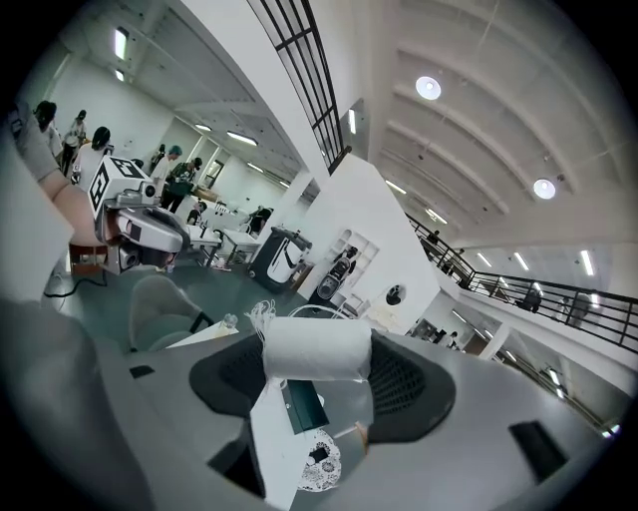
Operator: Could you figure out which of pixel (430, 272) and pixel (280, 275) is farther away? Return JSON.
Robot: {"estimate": "pixel (430, 272)"}
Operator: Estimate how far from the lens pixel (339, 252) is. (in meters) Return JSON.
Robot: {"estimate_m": 3.49}
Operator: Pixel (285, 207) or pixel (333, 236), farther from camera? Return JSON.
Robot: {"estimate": "pixel (333, 236)"}
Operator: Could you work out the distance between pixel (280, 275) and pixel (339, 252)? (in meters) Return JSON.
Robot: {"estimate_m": 1.51}
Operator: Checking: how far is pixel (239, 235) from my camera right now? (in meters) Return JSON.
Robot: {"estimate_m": 2.78}
